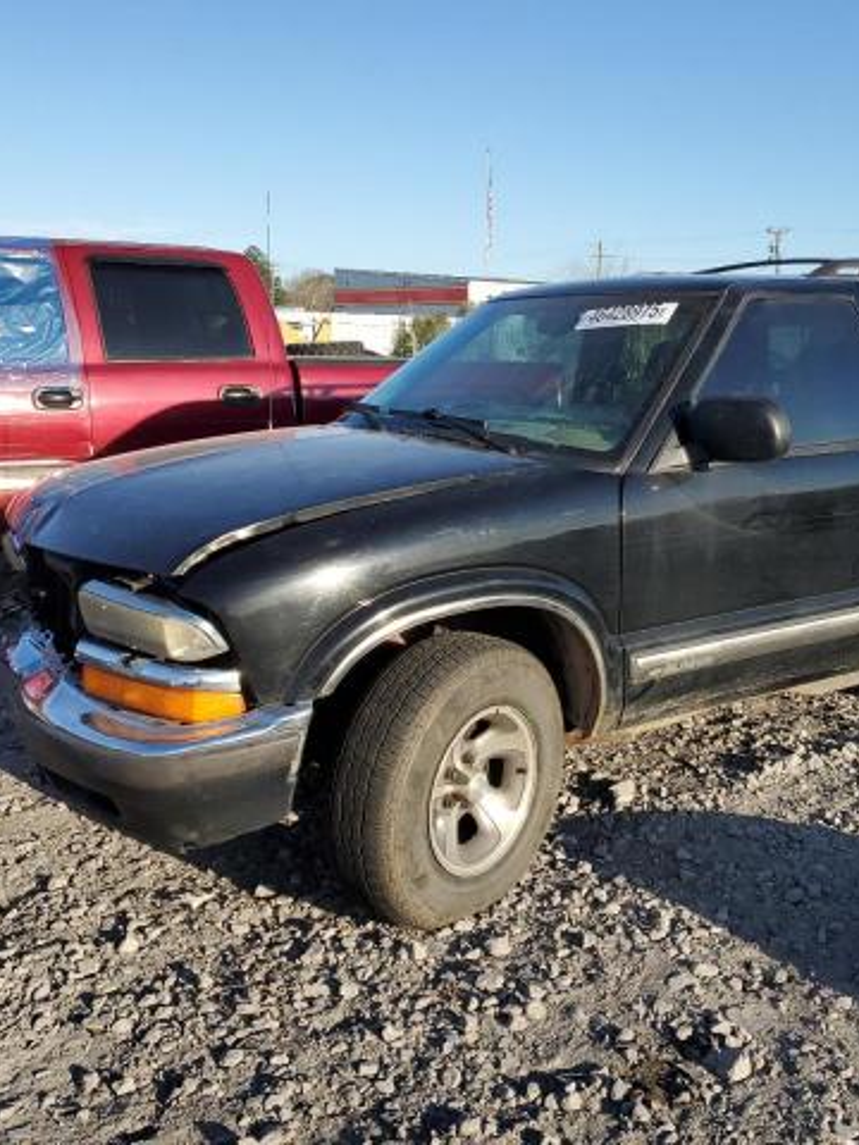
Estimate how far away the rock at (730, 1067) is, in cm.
273.4
